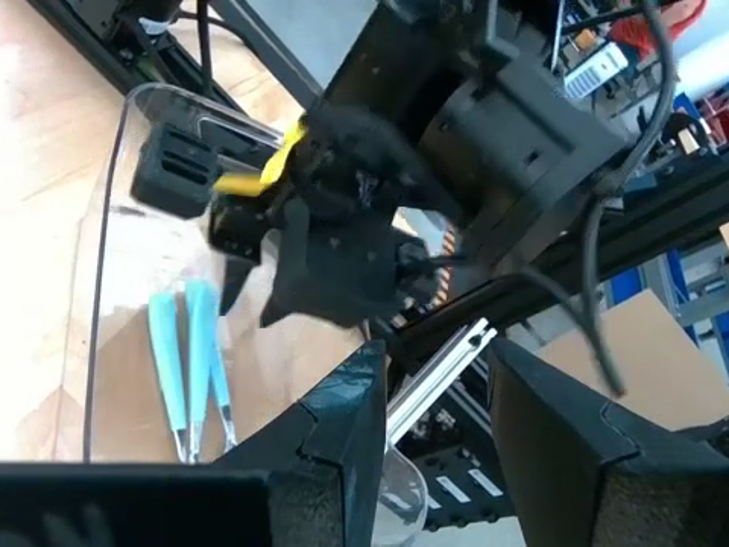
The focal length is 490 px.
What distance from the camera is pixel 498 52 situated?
18.0 cm

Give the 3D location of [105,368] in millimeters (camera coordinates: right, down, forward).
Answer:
(-153, 56, 295)

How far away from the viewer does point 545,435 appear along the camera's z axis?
7.1 cm

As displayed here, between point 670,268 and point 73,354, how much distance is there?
245.6 centimetres

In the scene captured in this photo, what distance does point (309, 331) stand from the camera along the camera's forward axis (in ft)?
1.36

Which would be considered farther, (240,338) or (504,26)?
(240,338)

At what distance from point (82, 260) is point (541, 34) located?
0.955 ft

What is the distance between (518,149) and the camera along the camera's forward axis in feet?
0.59

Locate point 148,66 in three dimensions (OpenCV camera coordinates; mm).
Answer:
(-173, -166, 399)

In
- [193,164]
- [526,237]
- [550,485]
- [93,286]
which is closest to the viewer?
[550,485]

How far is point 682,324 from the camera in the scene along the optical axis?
1858mm

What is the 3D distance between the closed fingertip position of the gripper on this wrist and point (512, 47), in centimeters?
13.8

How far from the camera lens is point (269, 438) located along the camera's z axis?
6.4cm

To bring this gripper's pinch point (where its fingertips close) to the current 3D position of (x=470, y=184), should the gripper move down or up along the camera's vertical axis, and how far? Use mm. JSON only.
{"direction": "up", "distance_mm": 55}

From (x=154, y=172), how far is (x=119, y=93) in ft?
0.70

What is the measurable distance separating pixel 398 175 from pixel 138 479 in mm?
183

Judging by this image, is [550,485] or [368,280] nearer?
[550,485]

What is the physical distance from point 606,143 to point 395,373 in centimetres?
32.7

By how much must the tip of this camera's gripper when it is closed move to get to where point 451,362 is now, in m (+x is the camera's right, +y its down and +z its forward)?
(0.058, 0.053, 0.296)

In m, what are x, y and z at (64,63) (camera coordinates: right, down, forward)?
(-0.223, -0.156, 0.373)

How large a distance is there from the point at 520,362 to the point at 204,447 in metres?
0.27

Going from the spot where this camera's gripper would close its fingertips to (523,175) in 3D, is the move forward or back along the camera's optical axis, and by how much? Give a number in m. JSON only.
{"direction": "forward", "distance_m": 0.068}

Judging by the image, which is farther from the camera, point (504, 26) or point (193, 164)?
point (193, 164)

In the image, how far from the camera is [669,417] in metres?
1.84

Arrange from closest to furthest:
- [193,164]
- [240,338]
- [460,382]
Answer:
[193,164] → [240,338] → [460,382]

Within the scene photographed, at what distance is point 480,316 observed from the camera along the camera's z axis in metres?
0.40

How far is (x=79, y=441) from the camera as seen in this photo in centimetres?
27.0
